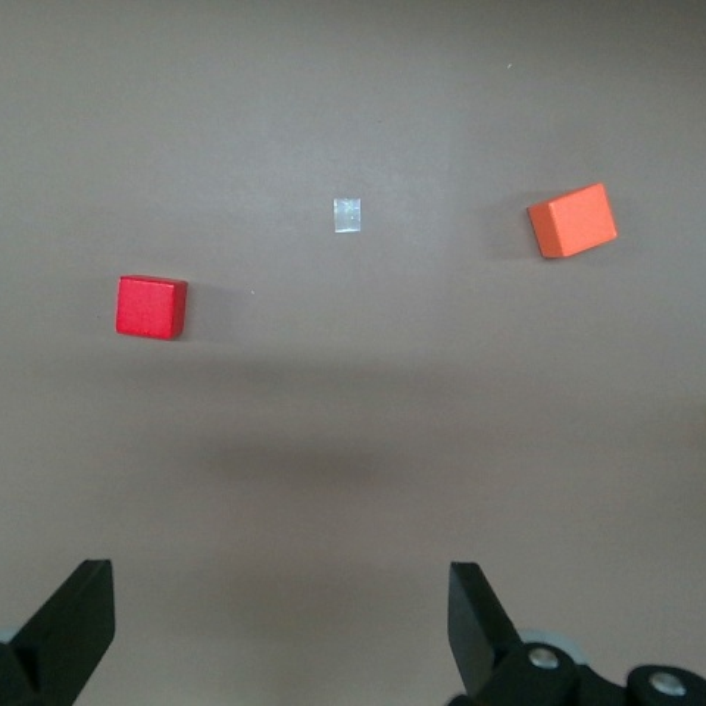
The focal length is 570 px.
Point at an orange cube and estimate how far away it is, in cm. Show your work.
Location: (572, 221)
Endpoints: (564, 195), (583, 252)
Apparent size = sqrt((583 - 564)^2 + (252 - 195)^2) = 60 px
Actual size ≈ 5.1 cm
Depth = focal length * actual size / apparent size = 570 * 5.1 / 60 = 48.5 cm
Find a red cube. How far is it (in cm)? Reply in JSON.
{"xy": [149, 306], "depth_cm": 49.3}
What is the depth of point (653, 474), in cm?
57.4
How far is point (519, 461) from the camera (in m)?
0.570
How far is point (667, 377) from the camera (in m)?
0.558
